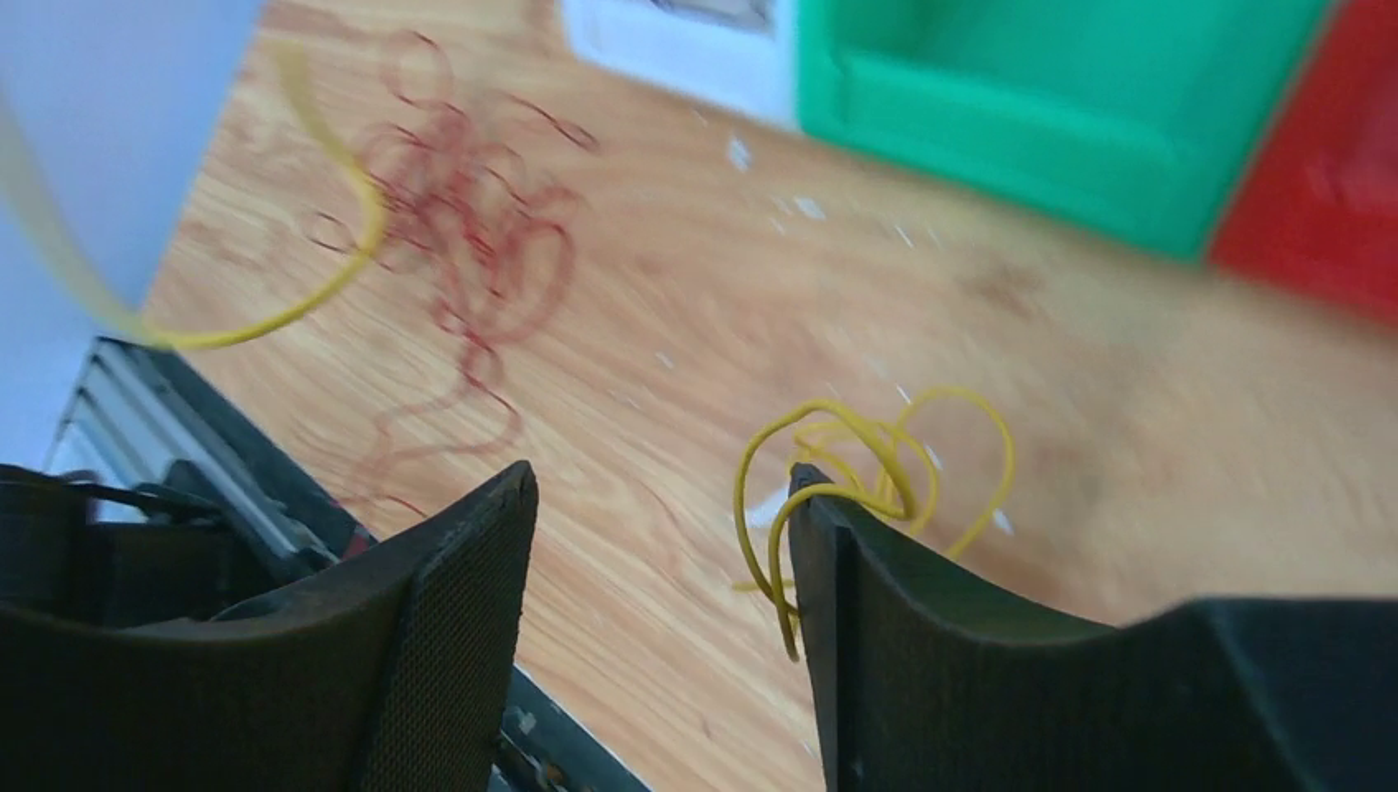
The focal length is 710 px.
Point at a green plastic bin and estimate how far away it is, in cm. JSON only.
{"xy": [928, 94], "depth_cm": 19.6}
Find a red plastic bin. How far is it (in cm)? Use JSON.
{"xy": [1308, 231], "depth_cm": 14.9}
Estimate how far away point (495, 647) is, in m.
0.117
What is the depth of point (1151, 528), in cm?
18.6
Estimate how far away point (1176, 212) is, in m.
0.164
